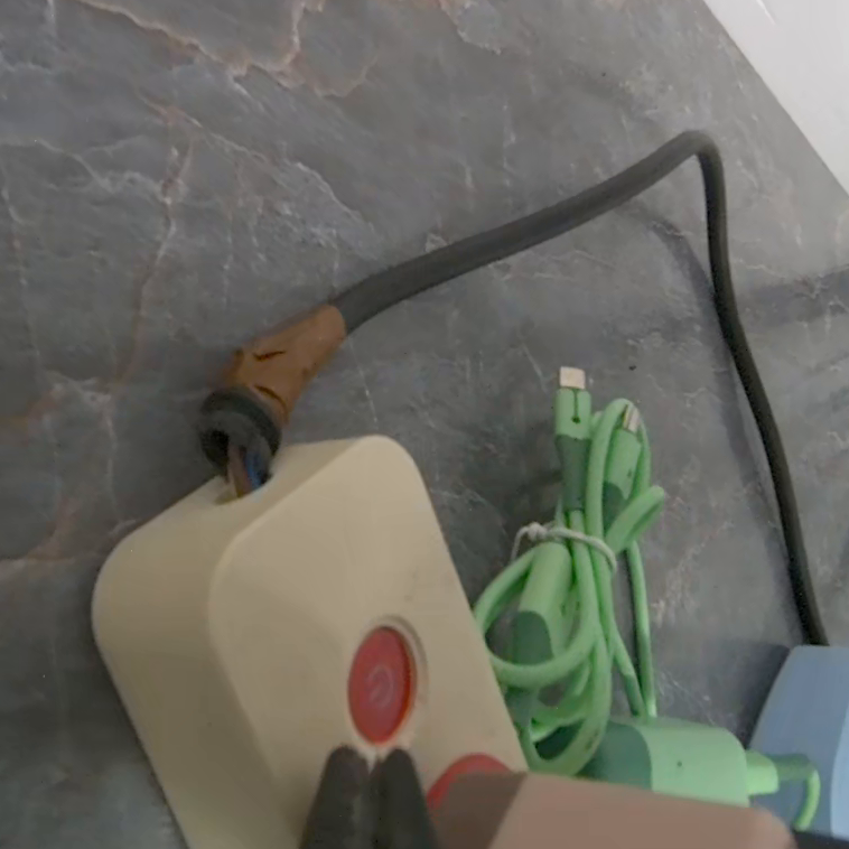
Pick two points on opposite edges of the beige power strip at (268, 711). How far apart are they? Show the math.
Physical size ~ 5.1 cm
Edges: (152, 764), (472, 620)
Size in pixels = sqrt((472 - 152)**2 + (764 - 620)**2) = 351 px
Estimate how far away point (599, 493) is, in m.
0.17
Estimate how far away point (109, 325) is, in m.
0.12
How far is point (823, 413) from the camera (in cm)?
38.1
